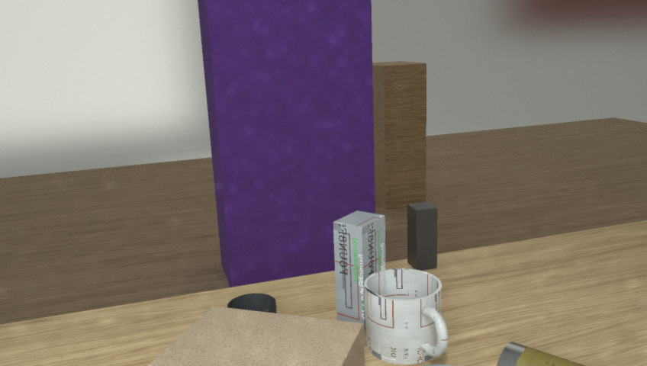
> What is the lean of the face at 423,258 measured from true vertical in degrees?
0°
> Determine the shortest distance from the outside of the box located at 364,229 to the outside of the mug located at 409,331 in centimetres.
1.0 cm
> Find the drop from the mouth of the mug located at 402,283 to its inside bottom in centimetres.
6.6 cm
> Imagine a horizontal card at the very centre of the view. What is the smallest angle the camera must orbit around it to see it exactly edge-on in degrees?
14°
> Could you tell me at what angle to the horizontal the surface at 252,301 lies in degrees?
88°
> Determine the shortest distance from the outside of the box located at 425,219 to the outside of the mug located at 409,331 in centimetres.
15.3 cm
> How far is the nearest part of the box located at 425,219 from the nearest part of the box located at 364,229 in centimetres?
12.6 cm
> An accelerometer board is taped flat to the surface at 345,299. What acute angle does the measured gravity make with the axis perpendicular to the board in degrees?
90°
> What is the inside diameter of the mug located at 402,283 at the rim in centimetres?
7.1 cm
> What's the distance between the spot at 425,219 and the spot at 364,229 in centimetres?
18.4 cm
